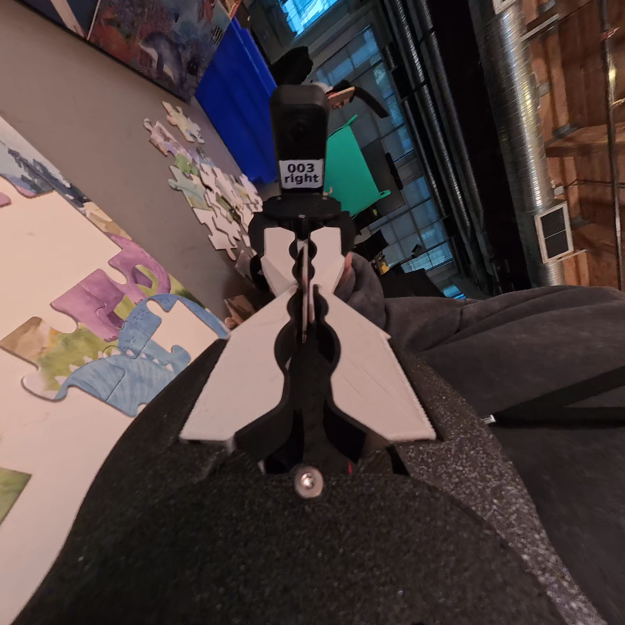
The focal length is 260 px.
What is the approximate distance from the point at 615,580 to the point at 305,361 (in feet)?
0.888

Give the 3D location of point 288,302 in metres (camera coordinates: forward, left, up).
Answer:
(0.118, 0.011, 0.005)

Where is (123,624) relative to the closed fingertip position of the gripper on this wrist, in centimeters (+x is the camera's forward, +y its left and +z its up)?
(-11.6, 2.6, -5.8)

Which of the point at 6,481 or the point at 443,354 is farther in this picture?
the point at 443,354

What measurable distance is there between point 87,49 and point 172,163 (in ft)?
0.335

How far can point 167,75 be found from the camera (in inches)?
12.36

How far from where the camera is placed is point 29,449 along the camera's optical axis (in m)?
0.103

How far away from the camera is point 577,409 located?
0.238 m

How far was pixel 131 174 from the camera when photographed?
21.6 cm

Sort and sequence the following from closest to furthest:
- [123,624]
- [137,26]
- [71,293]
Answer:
[123,624], [71,293], [137,26]

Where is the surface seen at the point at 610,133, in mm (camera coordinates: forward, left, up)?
(2176, -2476, 1482)

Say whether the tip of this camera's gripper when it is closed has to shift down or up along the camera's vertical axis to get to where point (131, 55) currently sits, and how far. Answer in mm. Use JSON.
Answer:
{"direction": "up", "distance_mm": 249}

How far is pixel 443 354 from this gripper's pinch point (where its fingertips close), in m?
0.262

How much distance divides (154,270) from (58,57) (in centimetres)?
18.0

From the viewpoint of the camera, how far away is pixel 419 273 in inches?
58.56

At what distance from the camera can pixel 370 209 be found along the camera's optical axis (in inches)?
129.47

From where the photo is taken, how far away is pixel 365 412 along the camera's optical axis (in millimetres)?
69

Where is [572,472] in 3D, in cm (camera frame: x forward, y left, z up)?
(20.6, -20.4, -12.6)

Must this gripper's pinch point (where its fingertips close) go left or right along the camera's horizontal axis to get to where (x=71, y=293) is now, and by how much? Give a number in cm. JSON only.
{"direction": "left", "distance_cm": 12.8}

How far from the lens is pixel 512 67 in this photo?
2583mm

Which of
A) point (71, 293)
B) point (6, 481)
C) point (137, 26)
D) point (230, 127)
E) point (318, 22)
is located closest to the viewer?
point (6, 481)

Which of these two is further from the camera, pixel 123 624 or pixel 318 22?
pixel 318 22

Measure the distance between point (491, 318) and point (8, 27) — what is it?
523mm

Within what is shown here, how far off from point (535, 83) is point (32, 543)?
421.1cm

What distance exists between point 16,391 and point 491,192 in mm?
6147

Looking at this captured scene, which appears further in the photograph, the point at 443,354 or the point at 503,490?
the point at 443,354

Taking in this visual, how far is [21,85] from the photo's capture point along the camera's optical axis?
0.164 metres
